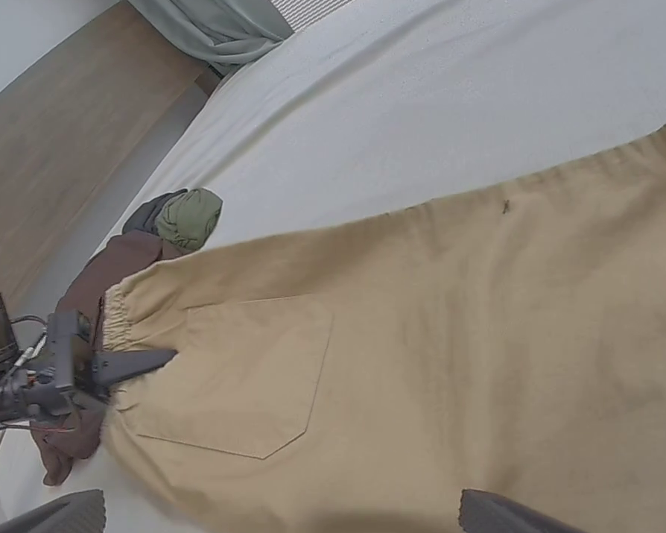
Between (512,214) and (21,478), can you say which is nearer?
(512,214)

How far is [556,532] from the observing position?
0.062 metres

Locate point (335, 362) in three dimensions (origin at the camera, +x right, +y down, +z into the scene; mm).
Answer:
(2, 60, 239)

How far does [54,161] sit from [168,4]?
0.638m

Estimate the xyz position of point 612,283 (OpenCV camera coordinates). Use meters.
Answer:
(0.144, 0.006, 0.177)

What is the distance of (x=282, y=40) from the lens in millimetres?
1219

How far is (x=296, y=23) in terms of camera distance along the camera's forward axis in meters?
1.227

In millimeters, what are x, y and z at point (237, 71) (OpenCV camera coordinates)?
(-315, -679, 1242)

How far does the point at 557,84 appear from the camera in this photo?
0.960 ft

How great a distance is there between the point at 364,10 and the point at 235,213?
2.242 ft

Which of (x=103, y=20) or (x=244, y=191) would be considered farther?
(x=103, y=20)

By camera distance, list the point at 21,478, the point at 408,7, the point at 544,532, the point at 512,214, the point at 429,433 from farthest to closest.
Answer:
the point at 408,7 > the point at 21,478 > the point at 512,214 > the point at 429,433 > the point at 544,532

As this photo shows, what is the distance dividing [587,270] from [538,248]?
32mm

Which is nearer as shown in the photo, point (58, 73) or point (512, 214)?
point (512, 214)

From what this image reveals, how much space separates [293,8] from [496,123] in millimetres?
1187

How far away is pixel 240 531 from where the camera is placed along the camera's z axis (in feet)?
0.625

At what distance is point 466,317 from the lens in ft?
0.708

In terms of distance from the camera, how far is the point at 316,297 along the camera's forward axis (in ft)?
0.928

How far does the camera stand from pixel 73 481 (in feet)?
1.093

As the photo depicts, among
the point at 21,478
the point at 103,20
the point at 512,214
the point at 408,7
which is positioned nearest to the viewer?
the point at 512,214

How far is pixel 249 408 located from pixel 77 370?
16.1cm

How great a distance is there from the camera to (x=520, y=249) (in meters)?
0.219

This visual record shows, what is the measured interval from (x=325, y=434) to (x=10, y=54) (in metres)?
1.305
